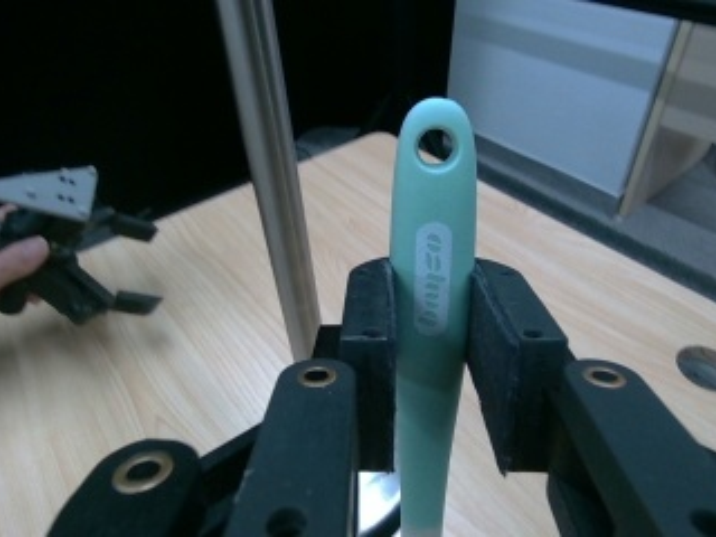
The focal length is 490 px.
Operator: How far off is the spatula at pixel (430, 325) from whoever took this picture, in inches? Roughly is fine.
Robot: 4 inches
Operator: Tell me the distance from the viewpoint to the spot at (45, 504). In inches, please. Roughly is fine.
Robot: 14 inches
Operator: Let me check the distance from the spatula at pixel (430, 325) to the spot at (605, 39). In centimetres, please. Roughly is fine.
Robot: 150 centimetres
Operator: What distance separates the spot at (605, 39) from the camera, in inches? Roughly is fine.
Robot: 51 inches
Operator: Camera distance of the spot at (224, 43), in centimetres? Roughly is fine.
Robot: 16 centimetres
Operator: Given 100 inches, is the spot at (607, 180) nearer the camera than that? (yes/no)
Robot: Yes
